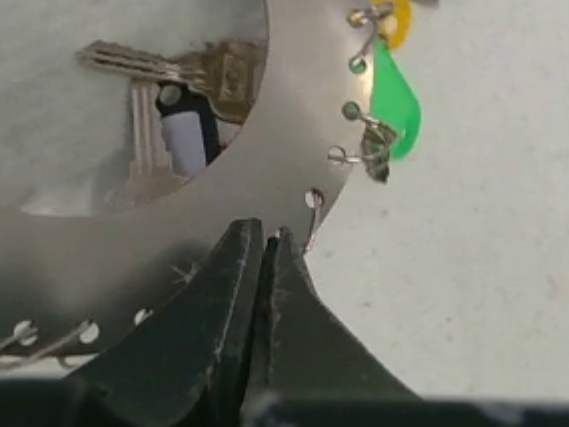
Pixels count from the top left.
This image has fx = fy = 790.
Question: i need the depth for the spot at <464, 40>
Answer: Close to 25.5 centimeters.

Question: Find the depth of the spot at <208, 26>.
Answer: The spot at <208, 26> sits about 20.9 centimeters away.

Question: Farther one, the spot at <166, 166> or the spot at <548, 26>?
Answer: The spot at <548, 26> is further.

Question: Which is nearer to us in this shot, the spot at <450, 192> or the spot at <266, 4>?
Answer: The spot at <266, 4> is closer to the camera.

Question: I want to know how far the spot at <266, 4> is from the spot at <548, 26>.
Answer: ~12.6 centimeters

